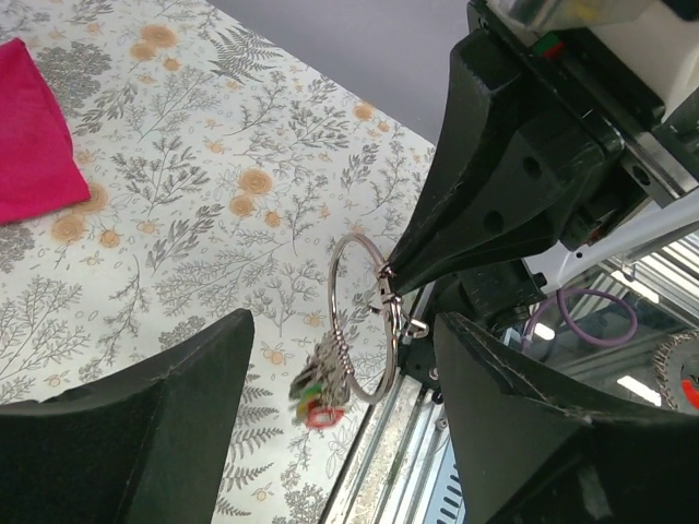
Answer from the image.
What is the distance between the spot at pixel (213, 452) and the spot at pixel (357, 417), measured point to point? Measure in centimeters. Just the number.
34.9
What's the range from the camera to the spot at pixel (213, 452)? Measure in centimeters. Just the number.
10.4
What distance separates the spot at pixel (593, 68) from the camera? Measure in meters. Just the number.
0.107
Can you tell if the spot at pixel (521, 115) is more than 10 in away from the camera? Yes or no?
no
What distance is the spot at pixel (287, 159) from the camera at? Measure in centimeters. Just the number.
55.5
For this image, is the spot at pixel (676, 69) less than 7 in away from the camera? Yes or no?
yes
